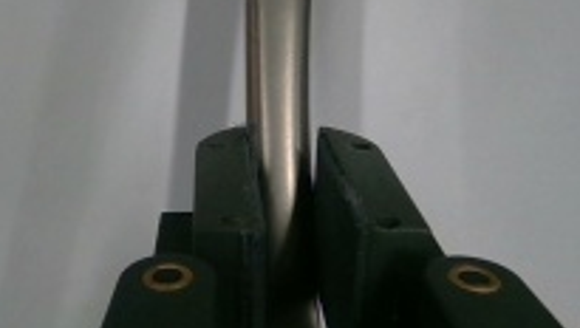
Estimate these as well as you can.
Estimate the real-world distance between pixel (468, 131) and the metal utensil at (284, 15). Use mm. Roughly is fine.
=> Approximately 84 mm.
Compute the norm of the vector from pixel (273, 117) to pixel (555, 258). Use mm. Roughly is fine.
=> Approximately 98 mm.
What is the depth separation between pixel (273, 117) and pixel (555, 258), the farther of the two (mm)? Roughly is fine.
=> Approximately 64 mm.
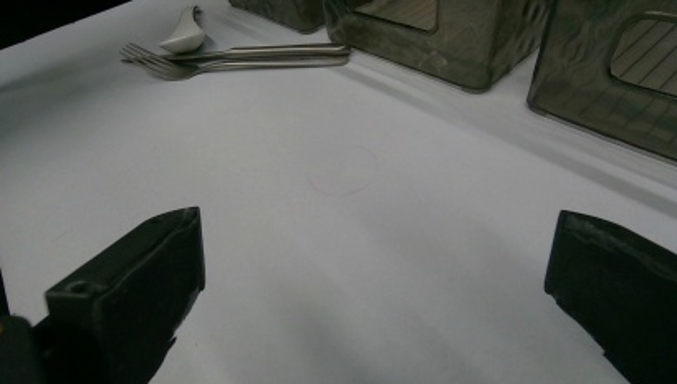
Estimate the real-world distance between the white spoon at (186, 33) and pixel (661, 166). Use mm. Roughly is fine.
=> Approximately 356 mm.
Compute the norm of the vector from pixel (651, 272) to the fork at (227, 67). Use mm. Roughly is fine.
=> Approximately 308 mm.
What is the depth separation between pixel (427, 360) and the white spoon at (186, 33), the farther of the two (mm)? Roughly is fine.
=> Approximately 198 mm.
